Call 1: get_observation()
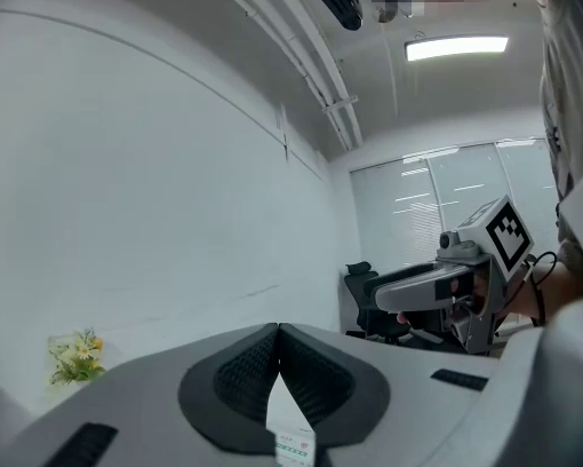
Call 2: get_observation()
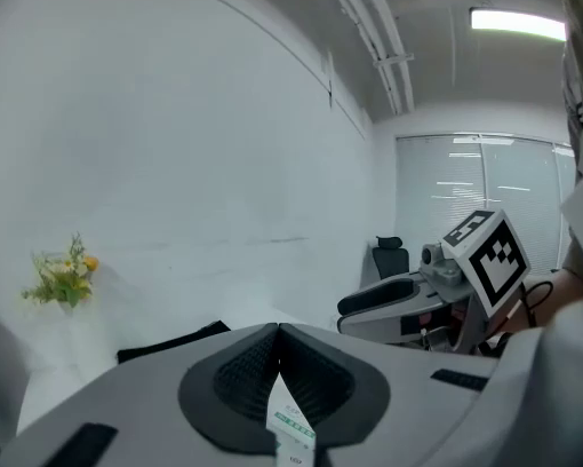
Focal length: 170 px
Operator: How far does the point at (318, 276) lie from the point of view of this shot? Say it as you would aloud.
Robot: One hundred five centimetres
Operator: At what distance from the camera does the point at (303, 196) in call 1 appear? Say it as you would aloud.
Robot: One hundred forty-six centimetres
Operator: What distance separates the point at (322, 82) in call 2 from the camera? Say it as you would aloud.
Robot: Ninety-nine centimetres
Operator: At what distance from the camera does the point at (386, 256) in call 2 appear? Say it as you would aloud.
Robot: One hundred seventy centimetres
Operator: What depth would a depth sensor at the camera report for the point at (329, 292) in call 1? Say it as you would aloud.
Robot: One hundred sixty-seven centimetres
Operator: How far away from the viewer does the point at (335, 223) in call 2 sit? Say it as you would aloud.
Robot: One hundred nineteen centimetres
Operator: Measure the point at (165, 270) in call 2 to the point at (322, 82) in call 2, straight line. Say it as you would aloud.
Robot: One hundred forty-three centimetres
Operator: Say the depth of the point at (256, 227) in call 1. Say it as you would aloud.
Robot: Eighty-eight centimetres
